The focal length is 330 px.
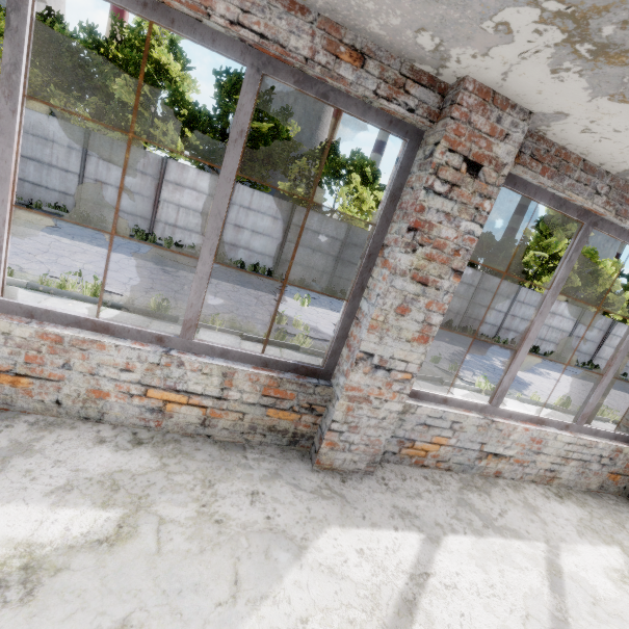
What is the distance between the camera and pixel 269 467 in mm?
2798

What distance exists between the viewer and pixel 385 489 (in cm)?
300

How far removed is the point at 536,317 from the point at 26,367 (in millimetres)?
4386

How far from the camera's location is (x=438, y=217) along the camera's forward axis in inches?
95.4

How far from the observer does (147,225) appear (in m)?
15.5

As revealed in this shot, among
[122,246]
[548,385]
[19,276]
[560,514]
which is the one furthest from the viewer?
[548,385]

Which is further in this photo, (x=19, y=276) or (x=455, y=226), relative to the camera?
(x=19, y=276)

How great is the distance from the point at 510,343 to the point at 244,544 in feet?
78.1

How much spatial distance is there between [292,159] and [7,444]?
20731 millimetres

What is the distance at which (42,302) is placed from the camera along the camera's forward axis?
6723 millimetres

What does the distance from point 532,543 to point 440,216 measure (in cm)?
298

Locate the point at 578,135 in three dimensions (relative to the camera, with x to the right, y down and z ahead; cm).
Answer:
(195, -132, 240)

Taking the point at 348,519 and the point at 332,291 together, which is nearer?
the point at 348,519

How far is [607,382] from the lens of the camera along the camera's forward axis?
12.4ft

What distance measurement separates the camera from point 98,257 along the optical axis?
34.8ft

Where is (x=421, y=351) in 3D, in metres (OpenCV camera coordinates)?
(0.90, 0.31, 2.77)

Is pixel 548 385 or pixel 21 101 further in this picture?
pixel 548 385

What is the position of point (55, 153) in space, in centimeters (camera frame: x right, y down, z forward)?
(-1078, -673, 1395)

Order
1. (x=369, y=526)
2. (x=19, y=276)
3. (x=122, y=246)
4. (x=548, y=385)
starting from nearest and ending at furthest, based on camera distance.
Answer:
(x=369, y=526), (x=19, y=276), (x=122, y=246), (x=548, y=385)

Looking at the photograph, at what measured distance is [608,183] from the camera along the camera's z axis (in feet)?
9.26

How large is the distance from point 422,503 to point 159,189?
16187mm

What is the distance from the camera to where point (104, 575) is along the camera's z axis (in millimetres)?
1730

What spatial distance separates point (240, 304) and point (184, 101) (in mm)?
13238
